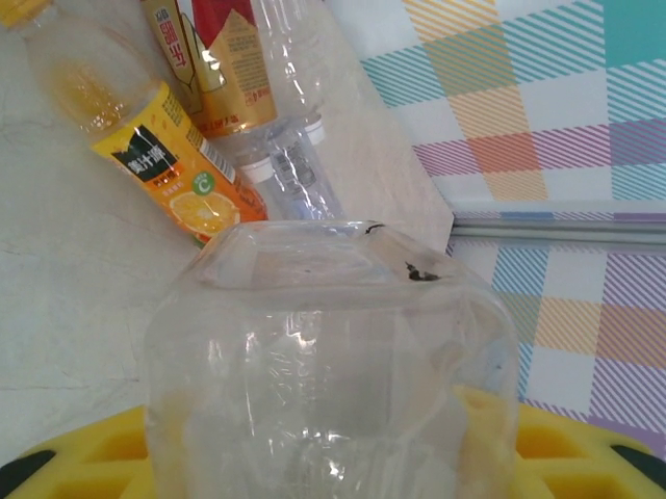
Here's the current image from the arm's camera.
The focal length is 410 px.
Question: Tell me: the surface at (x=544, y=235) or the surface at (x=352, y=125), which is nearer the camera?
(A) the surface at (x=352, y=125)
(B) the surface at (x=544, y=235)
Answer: (A)

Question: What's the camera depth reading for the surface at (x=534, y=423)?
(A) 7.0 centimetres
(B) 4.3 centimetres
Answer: (A)

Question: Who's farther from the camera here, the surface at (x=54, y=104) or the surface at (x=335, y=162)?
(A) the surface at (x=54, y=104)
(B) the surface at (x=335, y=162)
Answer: (B)

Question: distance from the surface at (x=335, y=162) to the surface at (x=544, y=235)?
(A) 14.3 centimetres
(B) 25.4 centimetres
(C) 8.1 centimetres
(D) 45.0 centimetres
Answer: (D)

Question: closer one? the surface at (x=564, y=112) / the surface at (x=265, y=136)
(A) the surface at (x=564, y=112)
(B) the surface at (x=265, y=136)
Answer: (B)

